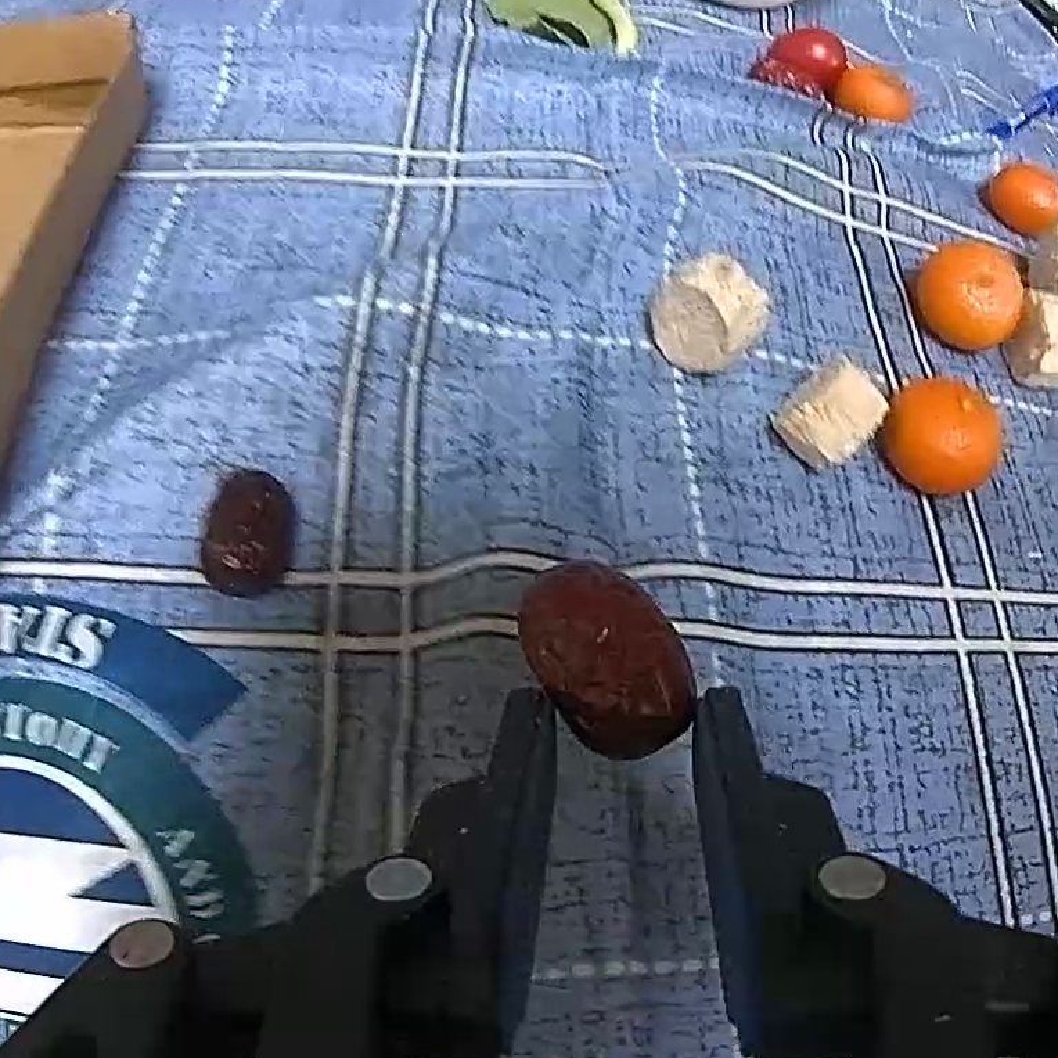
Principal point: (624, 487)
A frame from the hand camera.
xyz of the red date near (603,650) relative to the camera, in inches, axes x right, y down, z forward.
(-0.1, 0.9, 4.7)

